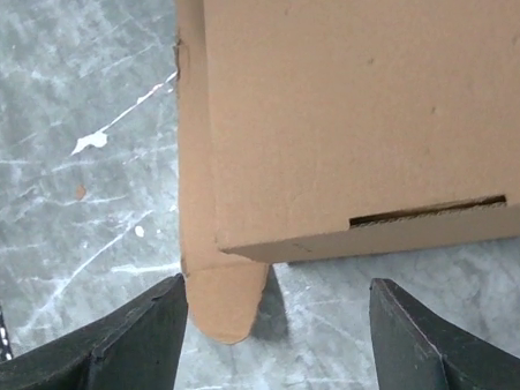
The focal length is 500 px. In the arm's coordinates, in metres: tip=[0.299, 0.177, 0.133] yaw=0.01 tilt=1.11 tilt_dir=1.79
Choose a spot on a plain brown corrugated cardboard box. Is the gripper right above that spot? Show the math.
Plain brown corrugated cardboard box: pixel (439, 98)
Where the gripper would land: (376, 307)
Error right in the image ≈ 0.045 m
Error up in the image ≈ 0.078 m
Image right, in the arm's axes = (cos(yaw), sin(yaw)) = (cos(0.01), sin(0.01)) = (1.000, 0.010)
Image up, in the arm's axes = (-sin(yaw), cos(yaw)) = (-0.010, 1.000)
Move = error right · image right + error up · image up = 0.045 · (1.000, 0.010) + 0.078 · (-0.010, 1.000) = (0.044, 0.078) m
Target = tip + move = (0.299, 0.177) + (0.044, 0.078) = (0.343, 0.255) m
Length of the move = √(0.044² + 0.078²) = 0.090 m
Lined up (within 0.02 m)? 0.090 ≥ 0.02, so no
